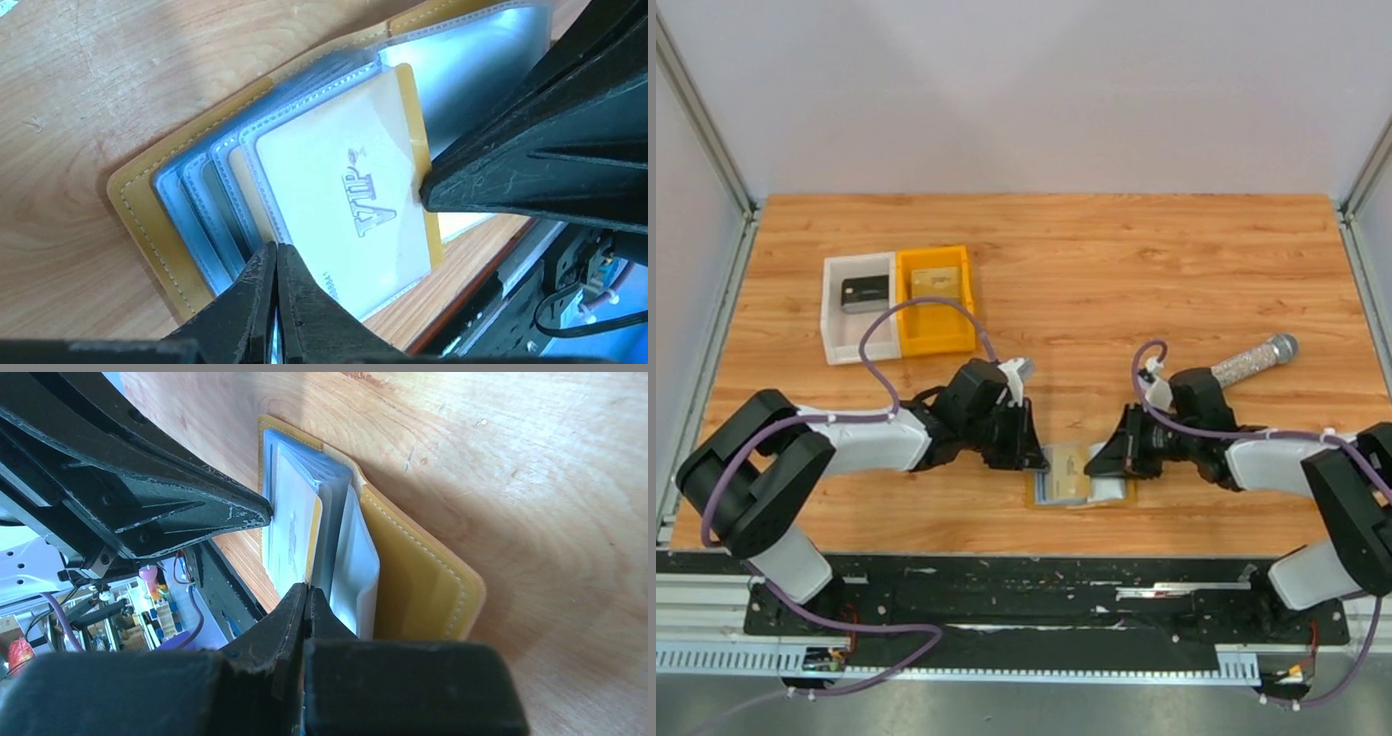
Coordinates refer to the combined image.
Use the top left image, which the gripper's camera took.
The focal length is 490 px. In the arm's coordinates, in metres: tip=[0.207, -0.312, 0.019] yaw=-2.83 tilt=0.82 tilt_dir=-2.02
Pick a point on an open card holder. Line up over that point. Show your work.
Open card holder: at (141, 204)
Going straight down, the gripper lands at: (246, 238)
Error right in the image ≈ -0.036 m
Error up in the image ≈ 0.021 m
Image right, in the arm's axes = (cos(yaw), sin(yaw)) = (cos(-2.83), sin(-2.83)) = (-0.952, -0.307)
Image up, in the arm's axes = (-sin(yaw), cos(yaw)) = (0.307, -0.952)
Move = error right × image right + error up × image up = -0.036 × (-0.952, -0.307) + 0.021 × (0.307, -0.952) = (0.041, -0.009) m
New position = tip + move = (0.207, -0.312) + (0.041, -0.009) = (0.248, -0.321) m
Length of the move = √(0.041² + (-0.009)²) = 0.042 m
Lined up before moving (within 0.02 m)? 0.042 ≥ 0.02, so no
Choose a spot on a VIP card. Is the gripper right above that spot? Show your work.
VIP card: at (355, 192)
Going straight down, the gripper lands at: (246, 238)
Error right in the image ≈ 0.028 m
Error up in the image ≈ 0.016 m
Image right, in the arm's axes = (cos(yaw), sin(yaw)) = (cos(-2.83), sin(-2.83)) = (-0.952, -0.307)
Image up, in the arm's axes = (-sin(yaw), cos(yaw)) = (0.307, -0.952)
Move = error right × image right + error up × image up = 0.028 × (-0.952, -0.307) + 0.016 × (0.307, -0.952) = (-0.022, -0.024) m
New position = tip + move = (0.207, -0.312) + (-0.022, -0.024) = (0.185, -0.336) m
Length of the move = √((-0.022)² + (-0.024)²) = 0.033 m
Lined up (within 0.02 m)? 0.033 ≥ 0.02, so no
